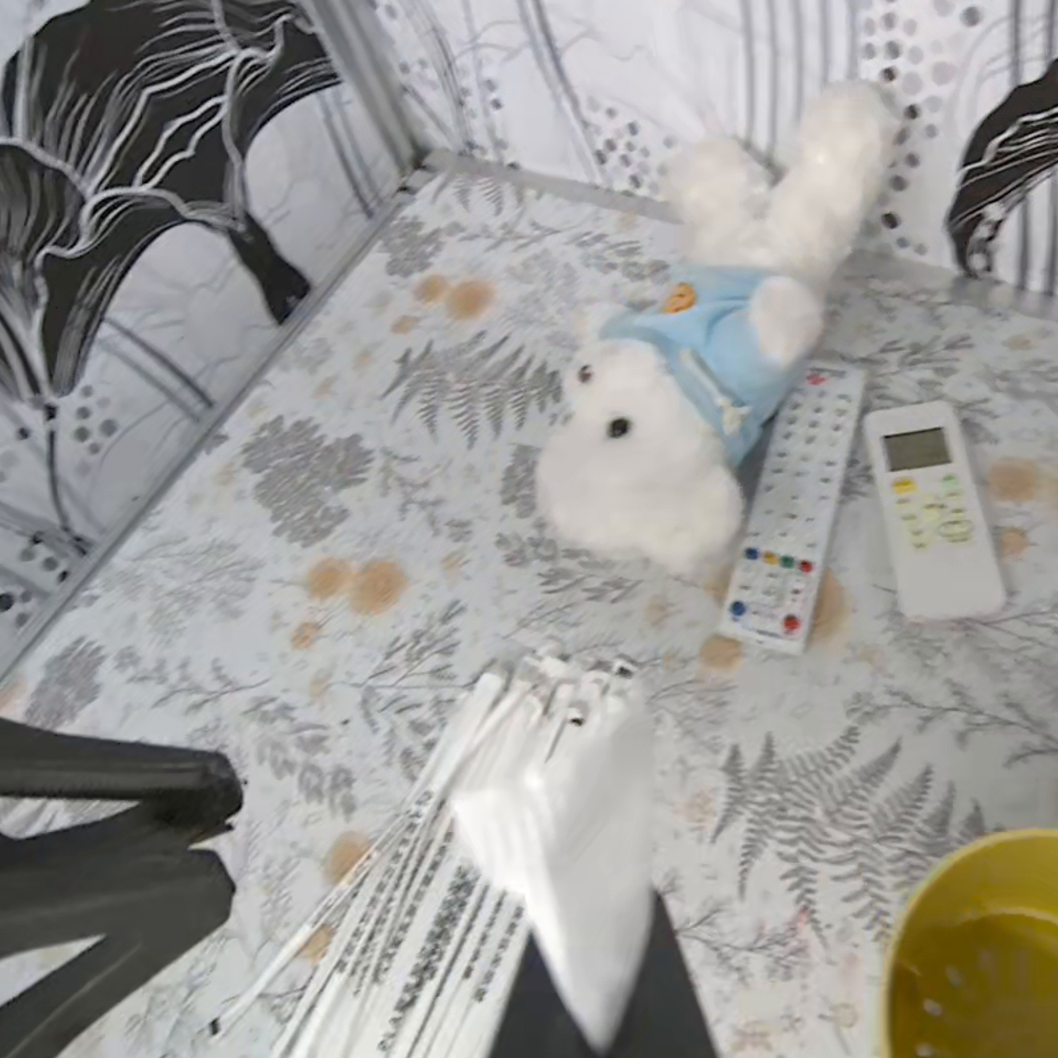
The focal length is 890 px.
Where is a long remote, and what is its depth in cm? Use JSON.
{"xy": [774, 590], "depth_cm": 50.4}
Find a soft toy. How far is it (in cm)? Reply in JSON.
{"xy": [675, 386], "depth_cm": 50.3}
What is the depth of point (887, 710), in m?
0.47
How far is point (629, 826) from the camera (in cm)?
7.3
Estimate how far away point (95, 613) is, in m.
0.64
